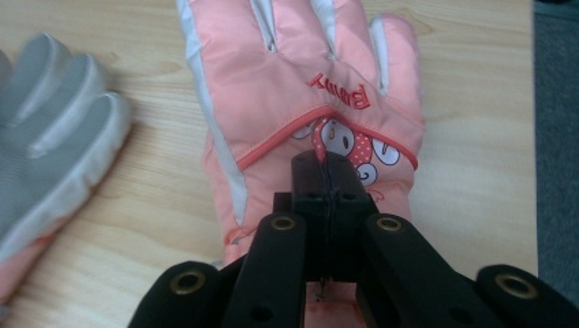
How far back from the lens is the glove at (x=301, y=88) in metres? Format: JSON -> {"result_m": 0.114}
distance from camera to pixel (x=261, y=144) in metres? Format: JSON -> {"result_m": 0.109}
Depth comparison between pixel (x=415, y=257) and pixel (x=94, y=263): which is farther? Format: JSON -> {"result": "pixel (x=94, y=263)"}
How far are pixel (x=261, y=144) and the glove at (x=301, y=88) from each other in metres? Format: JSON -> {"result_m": 0.027}
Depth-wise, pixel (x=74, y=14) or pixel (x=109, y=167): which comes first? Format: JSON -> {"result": "pixel (x=109, y=167)"}
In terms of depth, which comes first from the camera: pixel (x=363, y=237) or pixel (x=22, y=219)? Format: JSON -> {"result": "pixel (x=363, y=237)"}
